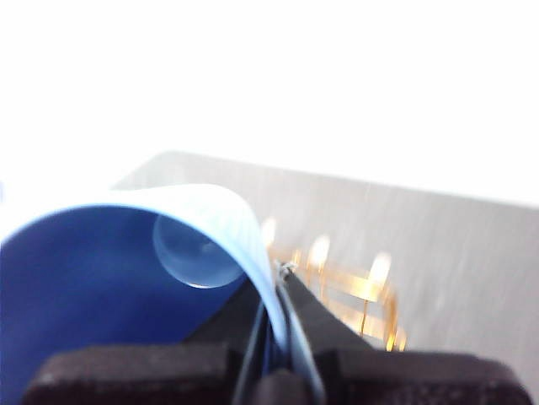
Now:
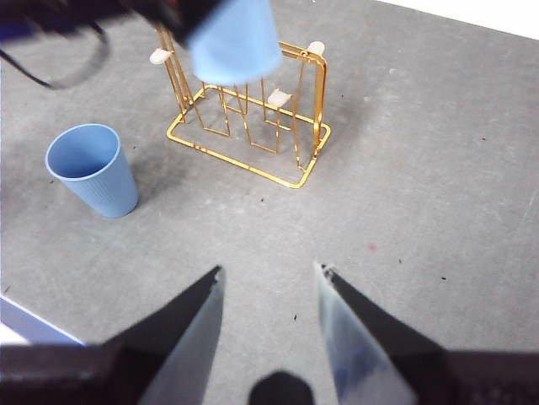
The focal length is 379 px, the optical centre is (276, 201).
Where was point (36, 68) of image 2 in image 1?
hidden
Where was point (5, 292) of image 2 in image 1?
out of view
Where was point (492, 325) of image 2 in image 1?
out of view
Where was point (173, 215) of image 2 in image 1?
out of view
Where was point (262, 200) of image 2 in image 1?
out of view
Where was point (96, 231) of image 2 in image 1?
out of view
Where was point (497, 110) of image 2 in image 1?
out of view
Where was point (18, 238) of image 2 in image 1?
out of view
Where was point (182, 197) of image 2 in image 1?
out of view
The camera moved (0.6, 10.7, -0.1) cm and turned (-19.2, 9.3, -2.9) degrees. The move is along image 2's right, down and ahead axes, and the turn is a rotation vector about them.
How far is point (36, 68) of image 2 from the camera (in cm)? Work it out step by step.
In image 1: hidden, so can't triangulate
Depth ~ 66.6 cm
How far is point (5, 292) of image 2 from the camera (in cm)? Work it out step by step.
In image 1: out of view, so can't triangulate
Depth ~ 45.4 cm
